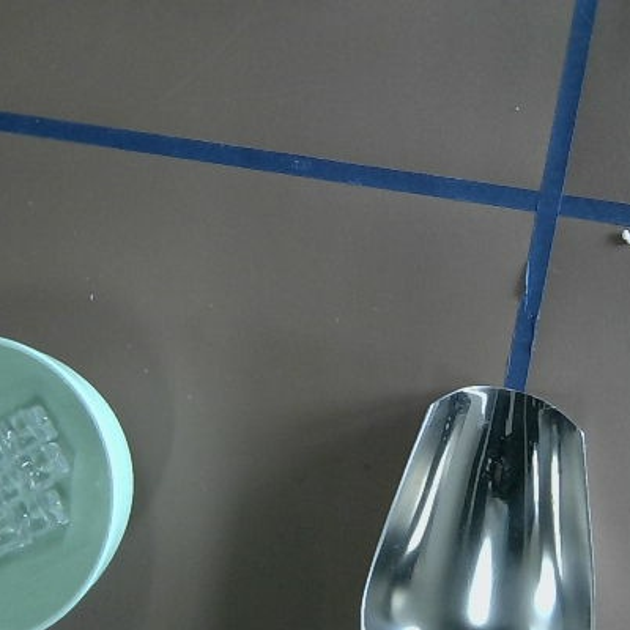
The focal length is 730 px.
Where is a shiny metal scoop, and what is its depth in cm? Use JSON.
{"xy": [482, 583], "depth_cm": 31.9}
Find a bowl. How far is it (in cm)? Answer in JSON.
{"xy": [93, 473], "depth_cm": 36.0}
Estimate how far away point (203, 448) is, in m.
0.361
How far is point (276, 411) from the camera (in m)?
0.357
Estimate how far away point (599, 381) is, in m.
0.341
